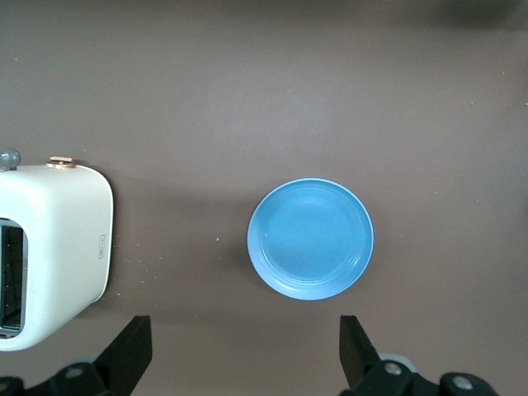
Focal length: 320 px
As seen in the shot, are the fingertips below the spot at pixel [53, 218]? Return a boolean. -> True
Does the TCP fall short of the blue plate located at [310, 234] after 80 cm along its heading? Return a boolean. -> False
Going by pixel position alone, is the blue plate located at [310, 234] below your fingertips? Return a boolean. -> False
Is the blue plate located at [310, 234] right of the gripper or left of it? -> right
